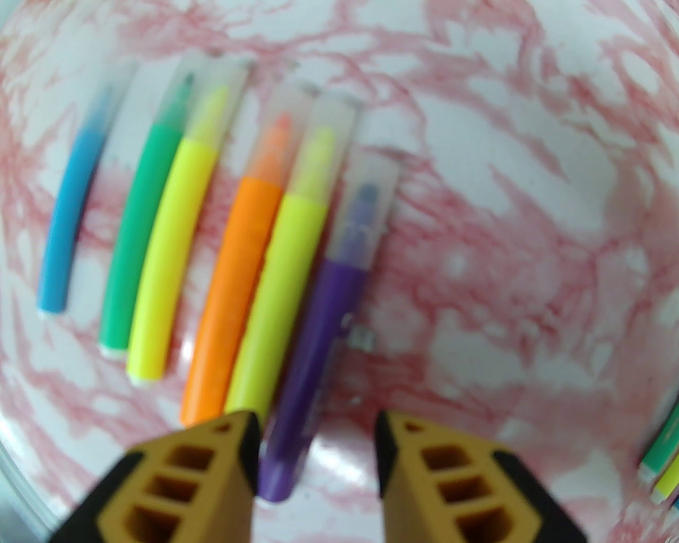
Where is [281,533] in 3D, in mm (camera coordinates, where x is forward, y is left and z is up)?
(118, 16, -123)

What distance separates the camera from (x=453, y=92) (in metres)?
0.114

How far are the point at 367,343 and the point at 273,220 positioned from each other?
5.1 centimetres

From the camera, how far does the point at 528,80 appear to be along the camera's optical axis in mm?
108

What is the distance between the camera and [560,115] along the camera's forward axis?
105 mm

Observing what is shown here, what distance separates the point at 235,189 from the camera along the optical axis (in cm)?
12.8

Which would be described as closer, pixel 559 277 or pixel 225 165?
pixel 559 277

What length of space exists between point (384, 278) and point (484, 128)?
0.215ft

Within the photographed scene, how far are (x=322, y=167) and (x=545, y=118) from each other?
0.293ft

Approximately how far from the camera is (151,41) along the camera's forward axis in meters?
0.143

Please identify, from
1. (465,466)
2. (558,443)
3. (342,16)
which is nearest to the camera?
(465,466)

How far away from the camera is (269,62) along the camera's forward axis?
0.421ft

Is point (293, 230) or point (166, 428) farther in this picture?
point (166, 428)

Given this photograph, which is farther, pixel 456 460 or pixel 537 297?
pixel 537 297

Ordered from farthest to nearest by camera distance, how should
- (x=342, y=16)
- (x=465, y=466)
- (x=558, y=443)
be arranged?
(x=342, y=16), (x=558, y=443), (x=465, y=466)

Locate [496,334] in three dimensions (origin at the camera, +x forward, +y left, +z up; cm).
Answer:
(10.7, -6.1, -2.7)

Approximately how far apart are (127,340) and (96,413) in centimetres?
6.1

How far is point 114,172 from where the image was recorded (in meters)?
0.141

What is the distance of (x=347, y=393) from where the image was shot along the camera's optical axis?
11.6 cm

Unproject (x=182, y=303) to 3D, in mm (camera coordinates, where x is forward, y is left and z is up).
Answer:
(130, 52, -18)

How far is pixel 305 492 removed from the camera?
11.7cm

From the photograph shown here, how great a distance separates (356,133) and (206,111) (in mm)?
59

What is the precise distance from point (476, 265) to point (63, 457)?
0.820ft
